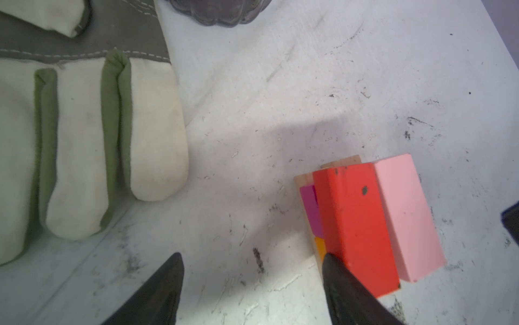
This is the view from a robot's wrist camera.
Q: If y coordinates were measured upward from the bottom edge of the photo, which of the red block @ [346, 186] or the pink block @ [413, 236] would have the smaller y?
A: the pink block
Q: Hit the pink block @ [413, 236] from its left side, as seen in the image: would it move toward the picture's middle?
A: no
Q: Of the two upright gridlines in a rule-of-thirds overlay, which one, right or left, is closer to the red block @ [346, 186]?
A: right
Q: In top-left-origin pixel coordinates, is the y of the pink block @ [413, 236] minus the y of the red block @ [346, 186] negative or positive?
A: positive
